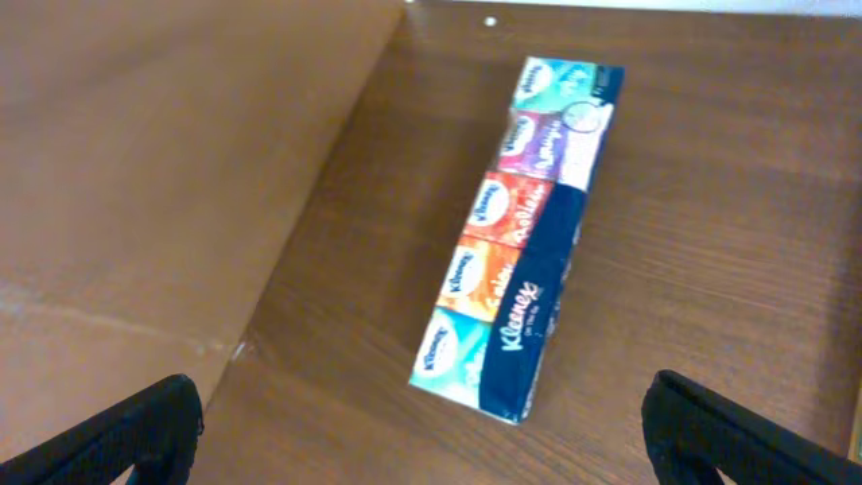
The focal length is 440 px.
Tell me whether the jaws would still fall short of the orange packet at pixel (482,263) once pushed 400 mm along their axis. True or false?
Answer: False
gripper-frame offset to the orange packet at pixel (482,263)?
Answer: Right: 3.5 cm; down: 6.9 cm; forward: 18.8 cm
